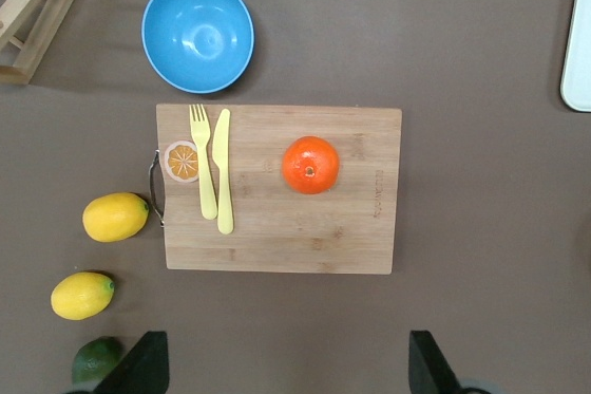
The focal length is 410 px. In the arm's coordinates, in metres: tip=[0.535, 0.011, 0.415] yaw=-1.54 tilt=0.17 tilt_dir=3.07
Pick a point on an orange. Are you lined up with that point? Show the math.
Orange: at (310, 164)
Where the gripper would land: (312, 164)
Gap right in the picture ≈ -0.002 m
Gap up in the picture ≈ 0.000 m
Picture right, in the arm's axes = (cos(yaw), sin(yaw)) = (cos(-1.54), sin(-1.54)) = (0.031, -1.000)
Picture up, in the arm's axes = (-sin(yaw), cos(yaw)) = (1.000, 0.031)
Move = gap right * picture right + gap up * picture up = -0.002 * (0.031, -1.000) + 0.000 * (1.000, 0.031) = (0.000, 0.002) m
New position = tip + move = (0.535, 0.011) + (0.000, 0.002) = (0.535, 0.013) m
Distance to move = sqrt(0.000^2 + 0.002^2) = 0.002 m
Lined up (within 0.02 m)? 0.002 < 0.02, so yes
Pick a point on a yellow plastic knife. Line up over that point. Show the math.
Yellow plastic knife: at (220, 148)
Where the gripper would land: (312, 164)
Gap right in the picture ≈ -0.126 m
Gap up in the picture ≈ 0.013 m
Picture right, in the arm's axes = (cos(yaw), sin(yaw)) = (cos(-1.54), sin(-1.54)) = (0.031, -1.000)
Picture up, in the arm's axes = (-sin(yaw), cos(yaw)) = (1.000, 0.031)
Move = gap right * picture right + gap up * picture up = -0.126 * (0.031, -1.000) + 0.013 * (1.000, 0.031) = (0.009, 0.126) m
New position = tip + move = (0.535, 0.011) + (0.009, 0.126) = (0.544, 0.137) m
Distance to move = sqrt(0.009^2 + 0.126^2) = 0.126 m
Lined up before moving (within 0.02 m)? 0.126 >= 0.02, so no
